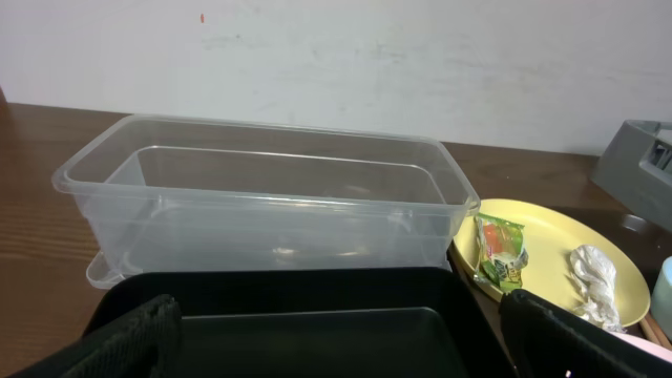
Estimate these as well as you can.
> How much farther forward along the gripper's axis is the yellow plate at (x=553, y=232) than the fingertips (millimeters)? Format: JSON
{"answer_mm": 268}
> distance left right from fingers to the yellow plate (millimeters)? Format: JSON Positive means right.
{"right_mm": 255}
